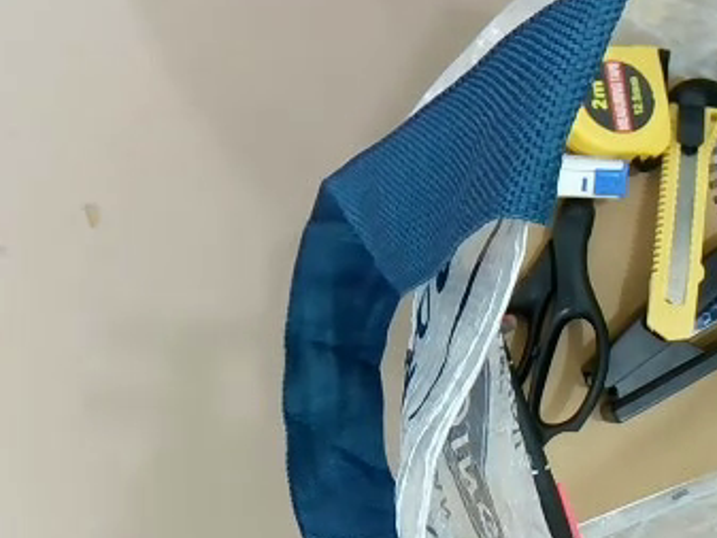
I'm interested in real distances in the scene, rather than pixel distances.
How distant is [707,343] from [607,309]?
2.28 inches

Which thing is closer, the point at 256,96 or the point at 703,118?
the point at 703,118

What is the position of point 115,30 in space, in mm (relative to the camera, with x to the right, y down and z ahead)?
(-134, -131, 396)

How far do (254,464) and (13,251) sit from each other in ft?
0.56

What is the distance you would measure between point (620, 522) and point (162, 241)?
277 mm

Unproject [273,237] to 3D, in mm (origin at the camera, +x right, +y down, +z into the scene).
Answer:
(-43, -16, 387)

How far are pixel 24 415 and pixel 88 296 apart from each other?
0.236ft

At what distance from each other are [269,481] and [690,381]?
0.22 metres

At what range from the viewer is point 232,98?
0.39 metres

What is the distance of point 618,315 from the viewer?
35.6 centimetres

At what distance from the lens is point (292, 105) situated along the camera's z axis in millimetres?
394

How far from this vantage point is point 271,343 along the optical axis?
38.3 cm

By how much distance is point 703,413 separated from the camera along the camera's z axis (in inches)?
14.98

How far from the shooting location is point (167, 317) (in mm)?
383

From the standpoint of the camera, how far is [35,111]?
0.39 meters

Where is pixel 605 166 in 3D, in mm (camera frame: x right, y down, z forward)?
(114, -49, 346)

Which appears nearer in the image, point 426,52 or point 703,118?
point 703,118

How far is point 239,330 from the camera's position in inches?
15.09

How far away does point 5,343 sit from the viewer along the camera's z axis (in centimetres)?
38.1

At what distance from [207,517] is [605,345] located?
216 mm
